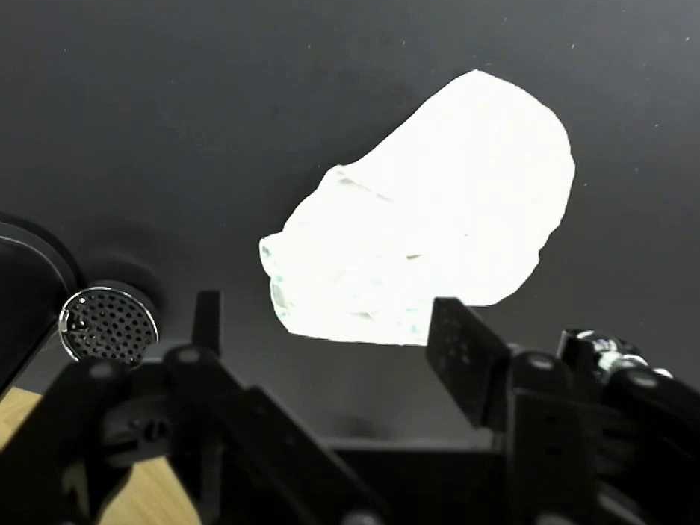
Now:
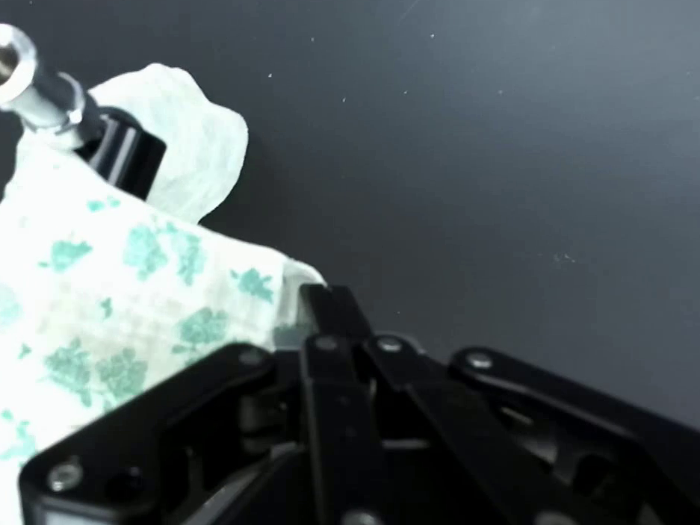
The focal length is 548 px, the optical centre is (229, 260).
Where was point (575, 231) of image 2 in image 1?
out of view
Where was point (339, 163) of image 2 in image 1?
[584, 229]
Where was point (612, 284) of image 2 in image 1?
out of view
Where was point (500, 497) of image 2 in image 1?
on the gripper
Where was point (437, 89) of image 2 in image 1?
[664, 161]
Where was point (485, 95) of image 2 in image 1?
out of view
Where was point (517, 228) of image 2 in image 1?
out of view
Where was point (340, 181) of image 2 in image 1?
[585, 241]
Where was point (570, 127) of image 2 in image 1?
out of view
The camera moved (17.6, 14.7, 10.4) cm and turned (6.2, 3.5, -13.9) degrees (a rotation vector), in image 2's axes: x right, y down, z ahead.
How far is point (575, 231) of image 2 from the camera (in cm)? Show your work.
Same point in image 1: out of view, so can't triangulate
Depth: about 33.1 cm
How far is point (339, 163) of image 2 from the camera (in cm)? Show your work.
Same point in image 1: (584, 229)
Lens distortion: small
Without the rotation = (584, 229) rotated by (-6.2, -3.5, 13.9) degrees = (531, 368)
Parallax in y = 368 - 163 = 205 px
Pixels from centre = 368 - 260 = 108 px
Depth = (focal length * move down - pixels from centre * move ahead) / parallax = (548 * 14.7 - 108 * 10.4) / 205 = (8055.6 - 1123.2) / 205 = 6932.4 / 205 = 33.8 cm
